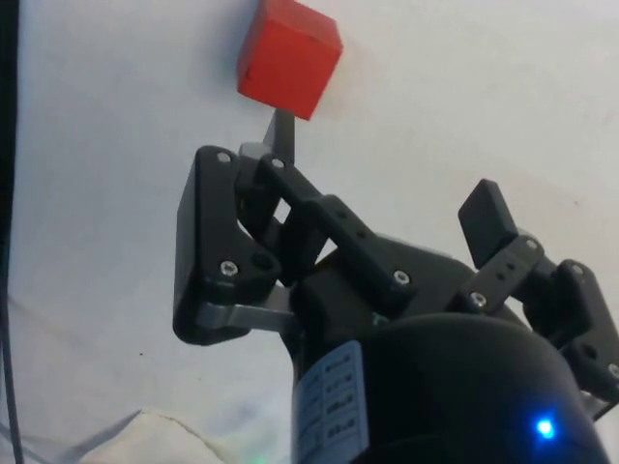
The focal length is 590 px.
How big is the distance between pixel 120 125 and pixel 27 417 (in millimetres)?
361

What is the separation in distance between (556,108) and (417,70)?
112 mm

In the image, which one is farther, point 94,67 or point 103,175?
point 103,175

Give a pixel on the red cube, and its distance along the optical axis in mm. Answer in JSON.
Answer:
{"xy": [288, 58], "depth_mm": 342}

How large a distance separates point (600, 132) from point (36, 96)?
1.331ft

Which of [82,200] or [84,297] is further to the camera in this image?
[84,297]

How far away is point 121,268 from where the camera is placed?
1.624 ft

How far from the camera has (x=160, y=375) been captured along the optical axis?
58.5 centimetres

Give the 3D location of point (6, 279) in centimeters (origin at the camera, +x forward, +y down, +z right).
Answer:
(49.3, 3.1, -25.4)

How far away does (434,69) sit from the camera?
1.331 ft

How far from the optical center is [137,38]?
1.238 feet

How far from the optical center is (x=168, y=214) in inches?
18.27

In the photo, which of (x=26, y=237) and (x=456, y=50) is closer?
(x=456, y=50)

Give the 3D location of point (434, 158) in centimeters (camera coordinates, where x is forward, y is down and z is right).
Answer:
(45.1, -6.5, 9.4)

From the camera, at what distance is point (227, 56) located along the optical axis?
0.389 meters

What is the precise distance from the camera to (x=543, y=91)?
42.3 centimetres

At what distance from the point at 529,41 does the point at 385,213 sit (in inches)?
6.39

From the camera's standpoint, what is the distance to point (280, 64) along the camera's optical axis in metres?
0.343
